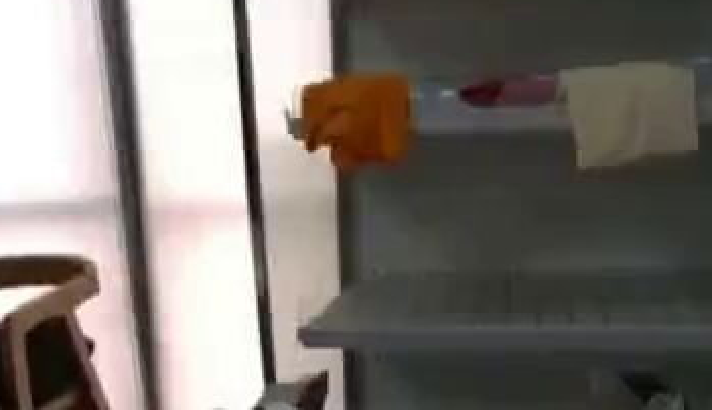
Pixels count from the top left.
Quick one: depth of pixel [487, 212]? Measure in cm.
145.6
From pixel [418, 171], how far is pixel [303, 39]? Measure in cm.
50.9
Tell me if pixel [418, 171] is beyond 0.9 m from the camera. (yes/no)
yes
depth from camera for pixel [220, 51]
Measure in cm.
184.3
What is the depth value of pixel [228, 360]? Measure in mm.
1936
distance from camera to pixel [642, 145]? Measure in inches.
39.8
